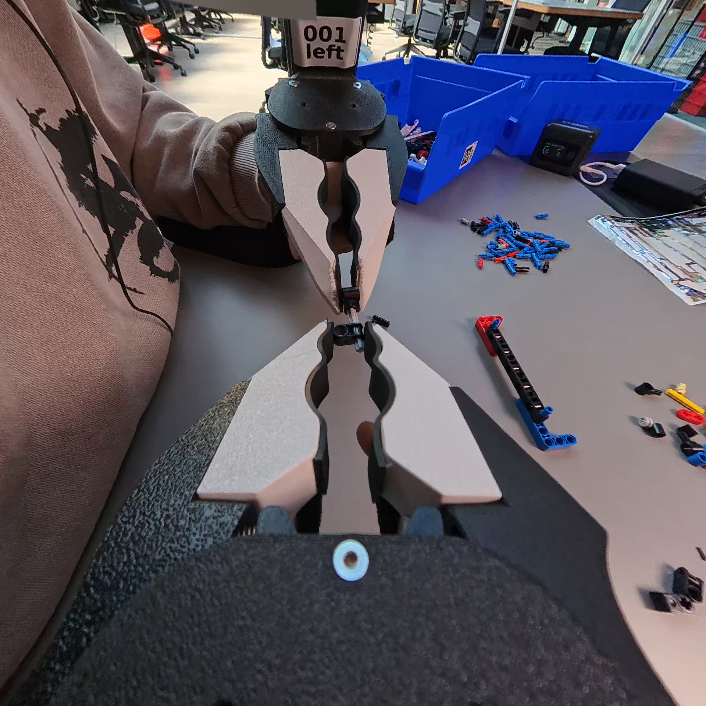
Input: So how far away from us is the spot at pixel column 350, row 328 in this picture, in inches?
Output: Approximately 5.7 inches.
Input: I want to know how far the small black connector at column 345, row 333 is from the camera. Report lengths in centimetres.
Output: Estimated at 14.2 centimetres.
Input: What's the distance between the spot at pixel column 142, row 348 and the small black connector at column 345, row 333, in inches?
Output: Roughly 6.1 inches in a straight line.
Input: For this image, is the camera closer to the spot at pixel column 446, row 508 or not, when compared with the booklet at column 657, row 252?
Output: yes
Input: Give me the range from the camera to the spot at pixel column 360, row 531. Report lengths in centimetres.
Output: Somewhere near 16.8 centimetres.
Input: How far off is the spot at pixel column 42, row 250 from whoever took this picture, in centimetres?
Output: The camera is 14.9 centimetres from the spot at pixel column 42, row 250.
